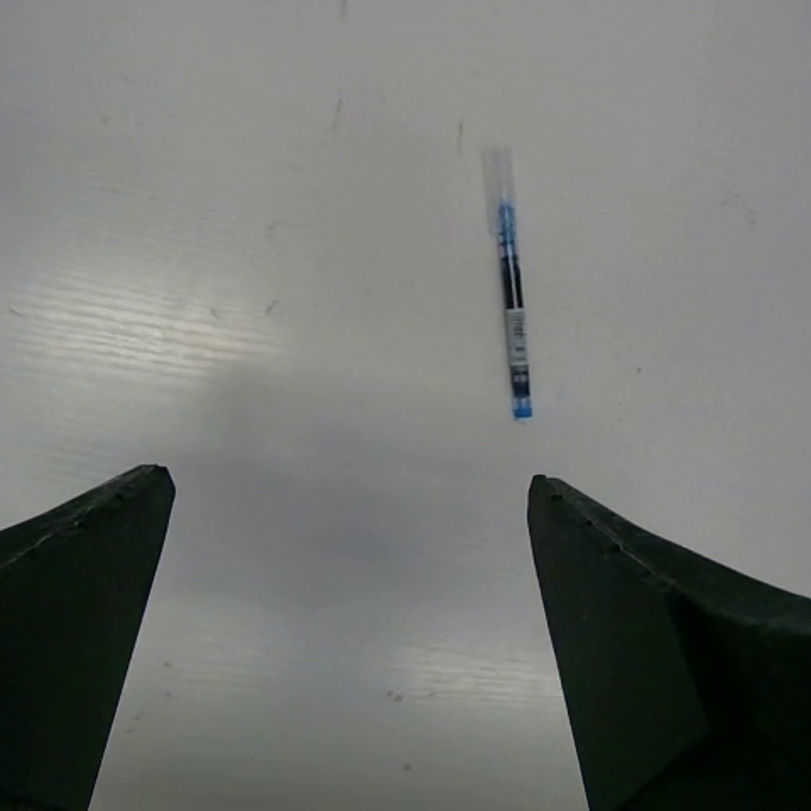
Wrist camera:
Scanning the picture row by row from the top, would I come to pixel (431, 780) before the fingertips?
no
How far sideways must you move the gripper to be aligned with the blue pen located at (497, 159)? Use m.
right by 0.070 metres
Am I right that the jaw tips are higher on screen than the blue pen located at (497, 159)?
no
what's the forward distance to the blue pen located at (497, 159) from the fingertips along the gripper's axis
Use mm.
240 millimetres
